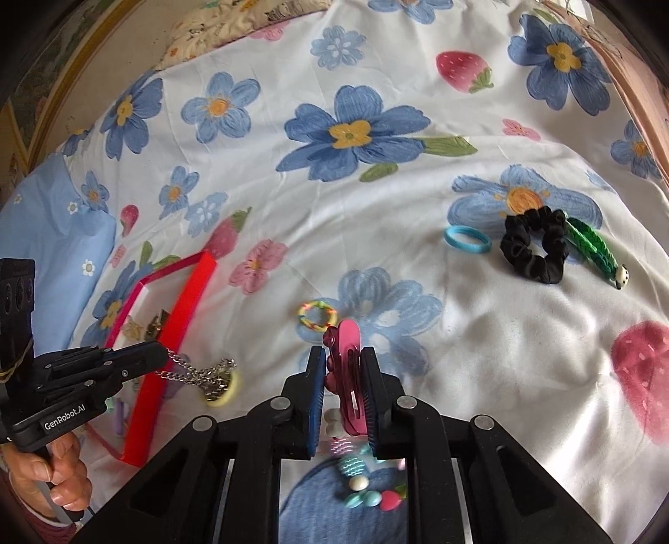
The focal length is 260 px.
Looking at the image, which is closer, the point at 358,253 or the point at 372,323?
the point at 372,323

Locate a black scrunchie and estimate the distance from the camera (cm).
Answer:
[534, 247], 16.2 cm

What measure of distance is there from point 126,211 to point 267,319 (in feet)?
2.337

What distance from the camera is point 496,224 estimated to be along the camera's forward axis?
0.200 meters

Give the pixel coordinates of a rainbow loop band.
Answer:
(316, 315)

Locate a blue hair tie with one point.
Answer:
[466,239]

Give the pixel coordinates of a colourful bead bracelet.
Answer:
(363, 484)

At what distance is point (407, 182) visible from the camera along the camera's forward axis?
11.19 inches

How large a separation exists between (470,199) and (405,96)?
32.6 centimetres

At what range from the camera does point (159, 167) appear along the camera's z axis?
477mm

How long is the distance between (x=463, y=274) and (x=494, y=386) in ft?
0.289

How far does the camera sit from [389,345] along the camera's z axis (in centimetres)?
17.2

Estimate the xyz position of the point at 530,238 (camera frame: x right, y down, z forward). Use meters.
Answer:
(0.157, -0.040, 0.166)

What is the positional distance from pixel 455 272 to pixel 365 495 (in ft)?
0.546

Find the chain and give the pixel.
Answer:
[188,370]

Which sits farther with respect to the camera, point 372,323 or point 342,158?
point 342,158

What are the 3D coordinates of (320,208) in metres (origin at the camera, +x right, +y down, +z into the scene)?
(-0.023, -0.095, 0.300)

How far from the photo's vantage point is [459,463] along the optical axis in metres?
0.063

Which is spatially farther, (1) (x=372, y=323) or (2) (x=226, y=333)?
(2) (x=226, y=333)

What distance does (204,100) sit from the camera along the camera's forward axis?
15.26 inches

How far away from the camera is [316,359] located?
0.110 metres

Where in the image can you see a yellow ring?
[223,387]

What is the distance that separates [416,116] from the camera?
374mm
